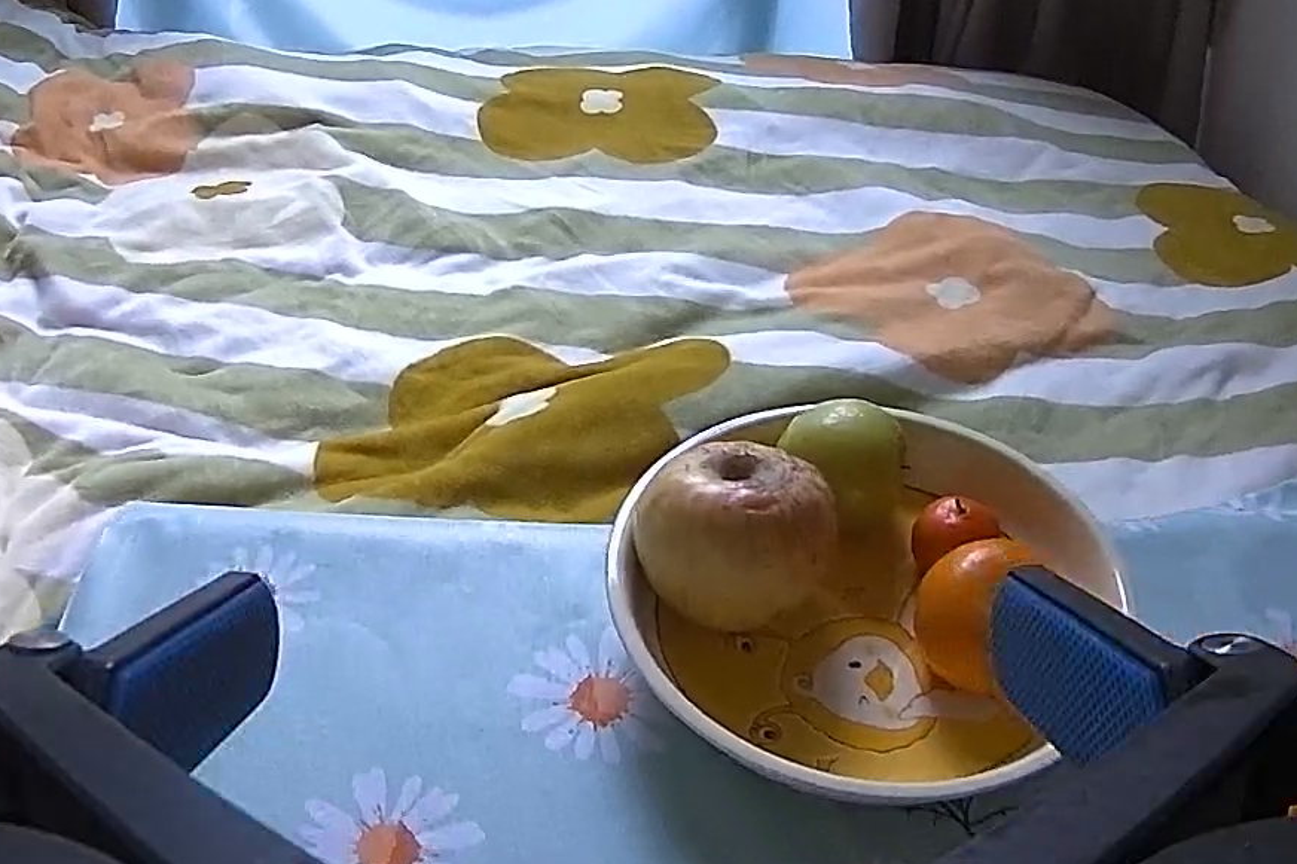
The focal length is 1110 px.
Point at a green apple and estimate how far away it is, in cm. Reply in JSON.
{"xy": [853, 442], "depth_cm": 43.8}
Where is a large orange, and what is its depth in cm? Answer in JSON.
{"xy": [960, 583], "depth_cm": 37.7}
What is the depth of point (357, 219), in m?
1.049
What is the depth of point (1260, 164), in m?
1.355
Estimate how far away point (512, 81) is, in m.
1.301
